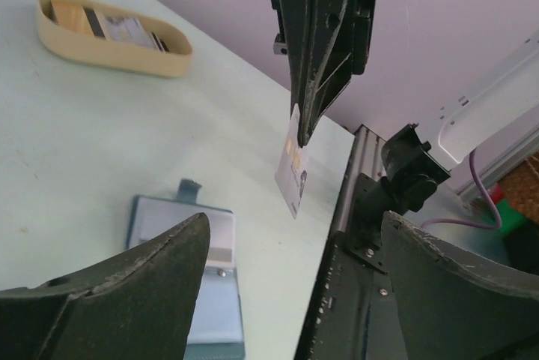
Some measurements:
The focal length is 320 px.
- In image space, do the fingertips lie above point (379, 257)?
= yes
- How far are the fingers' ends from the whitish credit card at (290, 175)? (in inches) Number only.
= 3.1
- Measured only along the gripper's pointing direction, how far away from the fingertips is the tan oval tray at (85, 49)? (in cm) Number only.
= 29.6
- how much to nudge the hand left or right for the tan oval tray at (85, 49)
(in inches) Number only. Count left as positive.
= 10.2
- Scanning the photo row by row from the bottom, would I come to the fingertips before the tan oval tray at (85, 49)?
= yes
